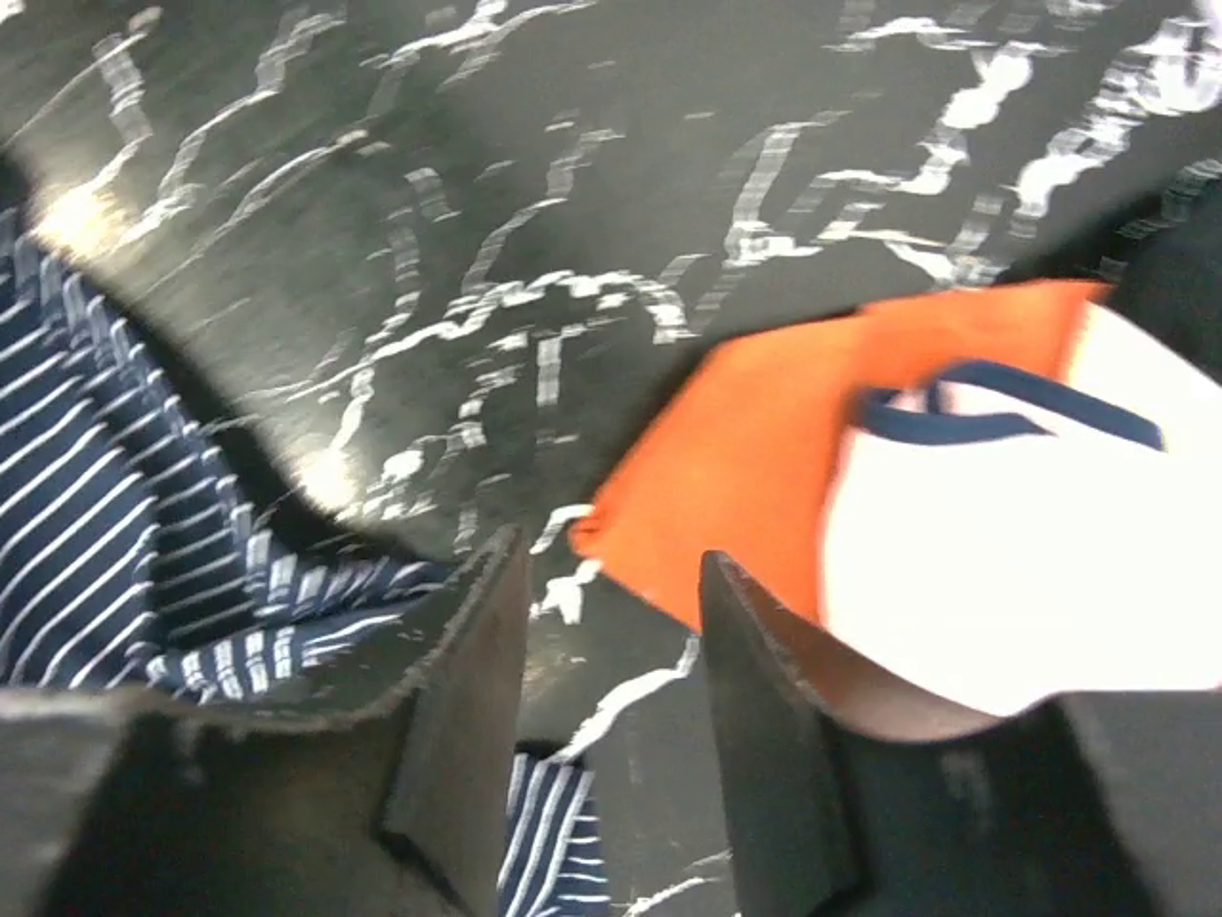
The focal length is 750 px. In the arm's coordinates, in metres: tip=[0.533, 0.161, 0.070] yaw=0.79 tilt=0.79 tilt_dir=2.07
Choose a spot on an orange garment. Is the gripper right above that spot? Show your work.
Orange garment: at (745, 459)
Where the gripper would land: (555, 514)
Gap right in the picture ≈ 0.049 m
Gap up in the picture ≈ 0.015 m
Picture right, in the arm's axes = (cos(yaw), sin(yaw)) = (cos(0.79), sin(0.79)) = (0.704, 0.710)
Picture up, in the arm's axes = (-sin(yaw), cos(yaw)) = (-0.710, 0.704)
Move = gap right × picture right + gap up × picture up = 0.049 × (0.704, 0.710) + 0.015 × (-0.710, 0.704) = (0.024, 0.045) m
New position = tip + move = (0.533, 0.161) + (0.024, 0.045) = (0.557, 0.206) m
Length of the move = √(0.024² + 0.045²) = 0.051 m
Lined up (within 0.02 m)? 0.051 ≥ 0.02, so no
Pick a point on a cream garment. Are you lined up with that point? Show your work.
Cream garment: at (1032, 516)
Where the gripper would land: (555, 514)
Gap right in the picture ≈ 0.121 m
Gap up in the picture ≈ -0.001 m
Picture right, in the arm's axes = (cos(yaw), sin(yaw)) = (cos(0.79), sin(0.79)) = (0.704, 0.710)
Picture up, in the arm's axes = (-sin(yaw), cos(yaw)) = (-0.710, 0.704)
Move = gap right × picture right + gap up × picture up = 0.121 × (0.704, 0.710) + (-0.001) × (-0.710, 0.704) = (0.086, 0.085) m
New position = tip + move = (0.533, 0.161) + (0.086, 0.085) = (0.619, 0.246) m
Length of the move = √(0.086² + 0.085²) = 0.121 m
Lined up (within 0.02 m)? 0.121 ≥ 0.02, so no
